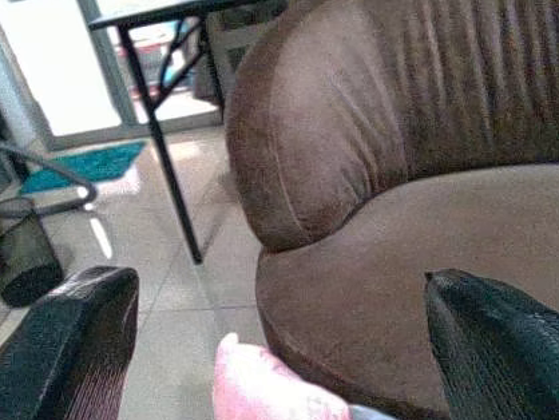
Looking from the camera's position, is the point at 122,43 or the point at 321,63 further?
the point at 122,43

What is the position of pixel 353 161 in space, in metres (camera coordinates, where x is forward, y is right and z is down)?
(0.888, 0.118, -0.078)

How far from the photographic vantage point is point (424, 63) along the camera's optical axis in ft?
2.98

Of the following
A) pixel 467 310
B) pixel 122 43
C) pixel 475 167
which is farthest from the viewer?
pixel 122 43

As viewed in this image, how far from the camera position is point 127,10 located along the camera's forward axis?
118.6 cm

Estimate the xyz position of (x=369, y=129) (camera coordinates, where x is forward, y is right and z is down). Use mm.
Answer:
(902, 146, -131)

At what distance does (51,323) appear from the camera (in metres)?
0.07

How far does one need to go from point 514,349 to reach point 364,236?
75.8cm

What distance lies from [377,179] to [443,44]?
23.8 cm

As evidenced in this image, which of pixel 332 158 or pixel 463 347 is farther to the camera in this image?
pixel 332 158

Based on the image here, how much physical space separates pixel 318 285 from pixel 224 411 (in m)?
0.21

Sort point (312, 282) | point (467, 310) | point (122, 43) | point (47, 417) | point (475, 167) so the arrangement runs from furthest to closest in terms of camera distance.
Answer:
point (122, 43)
point (475, 167)
point (312, 282)
point (467, 310)
point (47, 417)

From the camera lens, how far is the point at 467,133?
0.92 metres

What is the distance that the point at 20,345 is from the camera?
2.65 inches

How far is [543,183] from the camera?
2.789 ft

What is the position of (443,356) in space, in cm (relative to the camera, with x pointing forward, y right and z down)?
(10.1, 3.0, 2.7)

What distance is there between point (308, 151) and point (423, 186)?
0.23m

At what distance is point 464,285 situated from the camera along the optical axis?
9.4 centimetres

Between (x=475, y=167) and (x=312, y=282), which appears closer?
(x=312, y=282)

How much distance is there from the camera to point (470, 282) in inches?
3.72

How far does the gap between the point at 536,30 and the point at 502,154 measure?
196 mm

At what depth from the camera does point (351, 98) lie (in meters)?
0.88

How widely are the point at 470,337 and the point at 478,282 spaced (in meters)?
0.01
